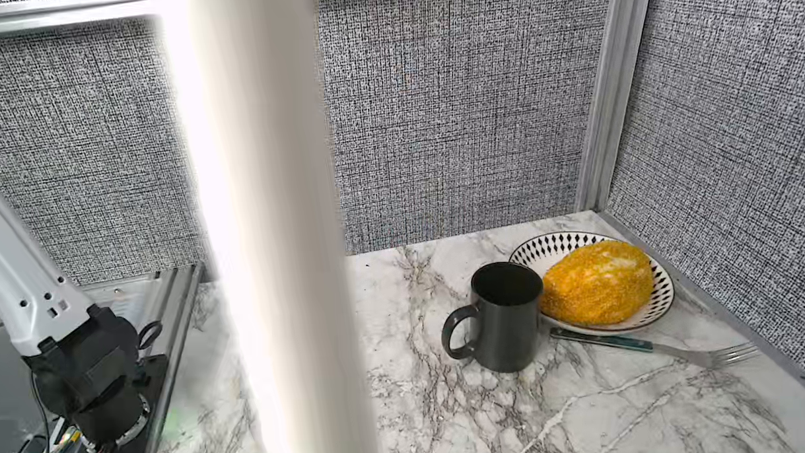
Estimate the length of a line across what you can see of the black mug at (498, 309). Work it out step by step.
True size ≈ 12.1 cm
Edges: (480, 364), (514, 264)
Size in pixels = sqrt((514 - 480)^2 + (364 - 264)^2) = 106 px
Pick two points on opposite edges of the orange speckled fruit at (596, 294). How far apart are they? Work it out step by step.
True size ≈ 10.2 cm
Edges: (596, 243), (596, 325)
Size in pixels = 325 - 243 = 82 px
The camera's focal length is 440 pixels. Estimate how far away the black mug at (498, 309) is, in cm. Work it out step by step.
Depth = focal length * true size / size in pixels = 440 * 12.1 / 106 = 50.2 cm
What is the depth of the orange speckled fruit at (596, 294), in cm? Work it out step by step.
Depth = focal length * true size / size in pixels = 440 * 10.2 / 82 = 54.7 cm
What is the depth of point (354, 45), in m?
0.658
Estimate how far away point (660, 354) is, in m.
0.535
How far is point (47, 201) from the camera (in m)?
0.681
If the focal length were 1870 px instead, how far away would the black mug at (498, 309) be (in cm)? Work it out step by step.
Depth = focal length * true size / size in pixels = 1870 * 12.1 / 106 = 213.5 cm
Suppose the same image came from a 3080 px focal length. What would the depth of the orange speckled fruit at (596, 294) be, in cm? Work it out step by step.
Depth = focal length * true size / size in pixels = 3080 * 10.2 / 82 = 383.1 cm
